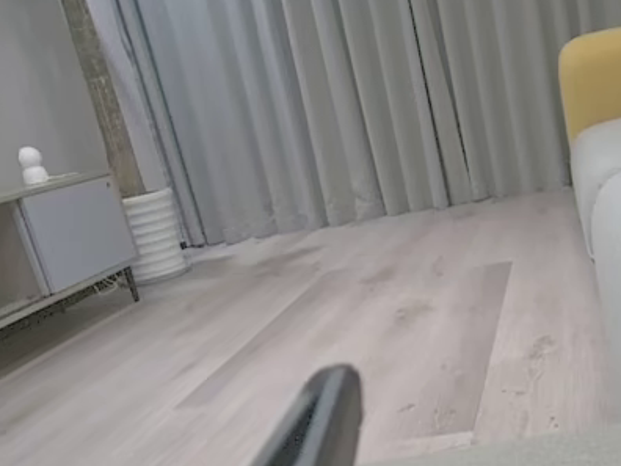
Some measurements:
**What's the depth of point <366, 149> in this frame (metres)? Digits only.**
3.780

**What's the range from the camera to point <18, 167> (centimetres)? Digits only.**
317.1

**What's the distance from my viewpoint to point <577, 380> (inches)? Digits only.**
53.7

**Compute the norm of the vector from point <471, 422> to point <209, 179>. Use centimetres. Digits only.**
287.0

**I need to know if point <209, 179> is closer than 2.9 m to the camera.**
no

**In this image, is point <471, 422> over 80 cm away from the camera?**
yes

